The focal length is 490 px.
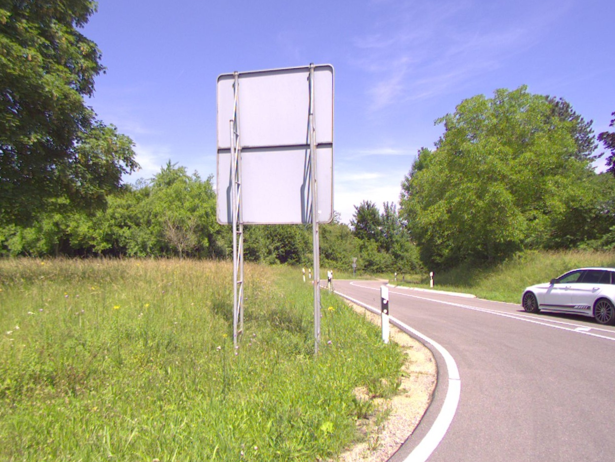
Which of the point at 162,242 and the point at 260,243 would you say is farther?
the point at 260,243

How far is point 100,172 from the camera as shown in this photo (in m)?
14.0

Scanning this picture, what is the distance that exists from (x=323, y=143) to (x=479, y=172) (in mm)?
30349

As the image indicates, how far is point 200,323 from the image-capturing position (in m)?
8.00

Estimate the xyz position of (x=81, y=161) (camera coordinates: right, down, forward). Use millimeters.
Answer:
(-6732, -1990, 13912)

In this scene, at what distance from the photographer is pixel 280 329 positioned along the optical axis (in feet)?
29.0

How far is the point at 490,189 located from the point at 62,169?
82.4 ft

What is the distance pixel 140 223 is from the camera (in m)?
45.8

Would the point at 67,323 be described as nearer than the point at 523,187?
Yes

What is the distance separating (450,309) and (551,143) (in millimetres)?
21075

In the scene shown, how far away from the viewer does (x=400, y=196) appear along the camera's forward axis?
54.8 meters

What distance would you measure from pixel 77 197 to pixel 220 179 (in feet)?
24.9

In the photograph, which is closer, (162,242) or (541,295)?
(541,295)

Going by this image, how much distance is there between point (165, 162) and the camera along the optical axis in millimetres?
47811

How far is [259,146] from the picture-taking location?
8340 mm

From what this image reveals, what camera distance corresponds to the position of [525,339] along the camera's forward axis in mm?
9802

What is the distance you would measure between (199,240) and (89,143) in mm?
30097

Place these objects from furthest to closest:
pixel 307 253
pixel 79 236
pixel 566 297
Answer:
pixel 307 253, pixel 79 236, pixel 566 297

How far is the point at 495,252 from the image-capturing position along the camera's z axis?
34.0 meters

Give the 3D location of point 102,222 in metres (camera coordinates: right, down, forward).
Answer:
(-18.54, -0.80, 42.32)

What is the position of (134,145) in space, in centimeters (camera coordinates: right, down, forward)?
(-558, -266, 1528)

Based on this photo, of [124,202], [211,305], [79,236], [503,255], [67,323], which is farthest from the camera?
[124,202]

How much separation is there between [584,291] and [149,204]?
39.2m
